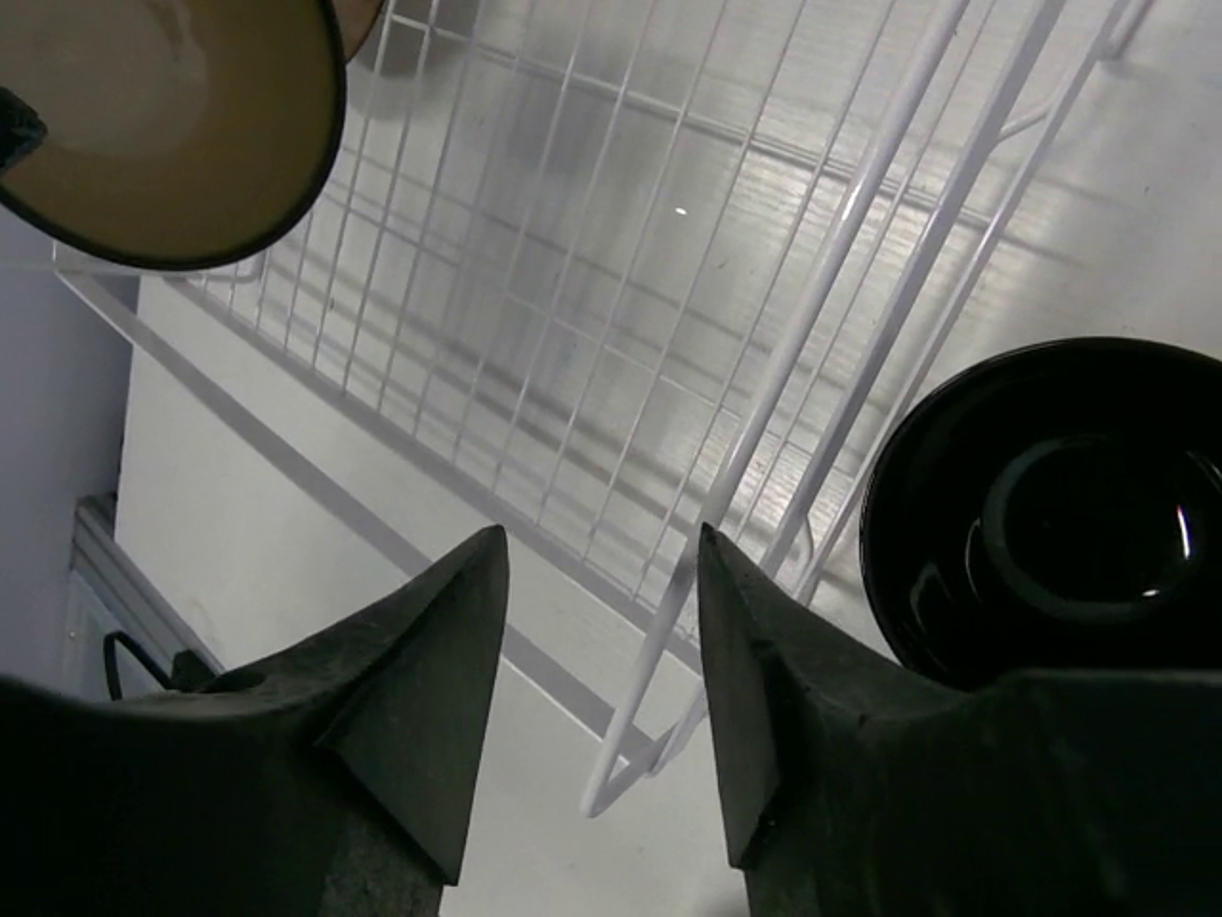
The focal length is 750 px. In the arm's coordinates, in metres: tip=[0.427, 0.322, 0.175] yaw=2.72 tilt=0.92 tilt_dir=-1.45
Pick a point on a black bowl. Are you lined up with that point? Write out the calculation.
Black bowl: at (1041, 514)
Spot straight below the gripper: (856, 461)
Offset right in the image ≈ 0.064 m
Offset up in the image ≈ -0.010 m
Image right, in the arm's axes = (cos(yaw), sin(yaw)) = (cos(2.72), sin(2.72)) = (-0.912, 0.409)
Image up, in the arm's axes = (-sin(yaw), cos(yaw)) = (-0.409, -0.912)
Move = offset right × image right + offset up × image up = 0.064 × (-0.912, 0.409) + (-0.010) × (-0.409, -0.912) = (-0.054, 0.035) m
Goal = tip + move = (0.427, 0.322) + (-0.054, 0.035) = (0.373, 0.357) m
Length of the move = √((-0.054)² + 0.035²) = 0.064 m
Lined up (within 0.02 m)? 0.064 ≥ 0.02, so no
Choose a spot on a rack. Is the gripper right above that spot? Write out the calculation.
Rack: at (634, 262)
Spot straight below the gripper: (856, 461)
Offset right in the image ≈ -0.097 m
Offset up in the image ≈ 0.078 m
Image right, in the arm's axes = (cos(yaw), sin(yaw)) = (cos(2.72), sin(2.72)) = (-0.912, 0.409)
Image up, in the arm's axes = (-sin(yaw), cos(yaw)) = (-0.409, -0.912)
Move = offset right × image right + offset up × image up = -0.097 × (-0.912, 0.409) + 0.078 × (-0.409, -0.912) = (0.057, -0.111) m
Goal = tip + move = (0.427, 0.322) + (0.057, -0.111) = (0.484, 0.211) m
Length of the move = √(0.057² + (-0.111)²) = 0.125 m
Lined up (within 0.02 m)? 0.125 ≥ 0.02, so no
